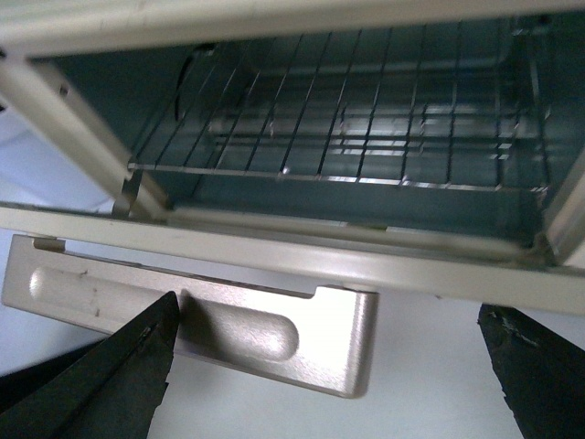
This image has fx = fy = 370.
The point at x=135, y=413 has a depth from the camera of 0.079 meters.
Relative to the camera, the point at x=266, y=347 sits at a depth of 0.094 meters.
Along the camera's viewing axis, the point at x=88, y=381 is 0.067 meters out.
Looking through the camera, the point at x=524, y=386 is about 0.083 meters away.
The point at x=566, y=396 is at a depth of 0.072 meters.
